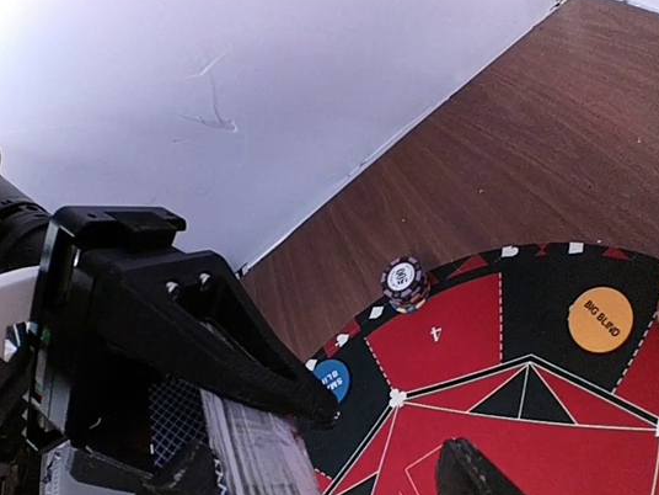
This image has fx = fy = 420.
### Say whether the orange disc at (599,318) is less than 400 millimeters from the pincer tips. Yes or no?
yes

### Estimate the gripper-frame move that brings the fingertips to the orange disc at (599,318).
195 millimeters to the right, 61 millimeters down, 140 millimeters forward

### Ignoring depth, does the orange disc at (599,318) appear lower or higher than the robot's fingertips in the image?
higher

